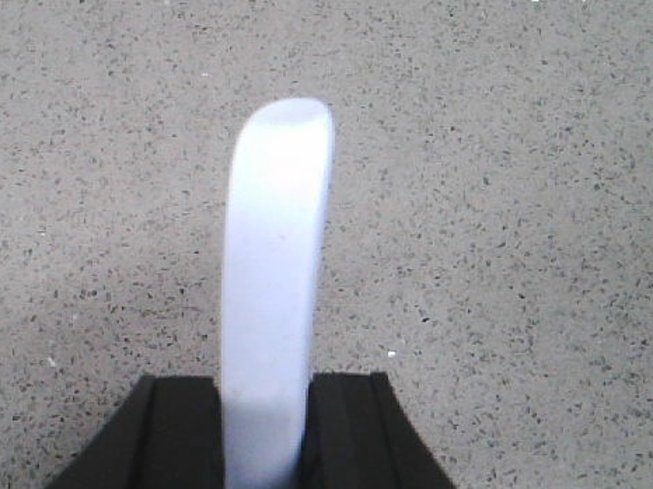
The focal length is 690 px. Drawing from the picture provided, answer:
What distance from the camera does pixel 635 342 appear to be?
303 millimetres

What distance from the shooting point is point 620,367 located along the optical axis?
0.299m

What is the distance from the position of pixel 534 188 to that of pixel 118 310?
192 mm

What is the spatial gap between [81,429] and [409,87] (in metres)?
0.211

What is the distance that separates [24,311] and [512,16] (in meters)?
0.268

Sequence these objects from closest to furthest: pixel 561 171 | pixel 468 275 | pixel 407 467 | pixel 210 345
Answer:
pixel 407 467 < pixel 210 345 < pixel 468 275 < pixel 561 171

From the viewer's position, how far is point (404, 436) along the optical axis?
0.099 m

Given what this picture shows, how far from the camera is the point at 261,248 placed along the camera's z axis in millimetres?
107

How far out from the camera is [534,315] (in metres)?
0.302

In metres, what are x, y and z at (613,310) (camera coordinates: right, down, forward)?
(0.120, 0.028, 0.307)

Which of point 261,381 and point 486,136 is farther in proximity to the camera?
point 486,136

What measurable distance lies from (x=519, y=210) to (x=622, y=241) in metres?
0.046

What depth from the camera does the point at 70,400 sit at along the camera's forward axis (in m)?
0.269

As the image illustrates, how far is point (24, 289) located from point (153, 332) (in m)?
0.058

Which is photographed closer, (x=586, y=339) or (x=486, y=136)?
(x=586, y=339)

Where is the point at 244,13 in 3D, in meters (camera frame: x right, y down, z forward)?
(-0.040, -0.114, 0.337)

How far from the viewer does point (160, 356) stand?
0.914 feet

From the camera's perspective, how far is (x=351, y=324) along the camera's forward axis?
0.293 meters

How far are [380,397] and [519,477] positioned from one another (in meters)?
0.195

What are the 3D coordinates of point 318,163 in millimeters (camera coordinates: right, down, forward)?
(-1, -13, 108)

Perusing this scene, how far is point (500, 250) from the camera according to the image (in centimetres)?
31.1

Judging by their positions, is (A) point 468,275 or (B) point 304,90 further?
(B) point 304,90

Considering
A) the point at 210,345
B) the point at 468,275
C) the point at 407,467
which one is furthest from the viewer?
the point at 468,275
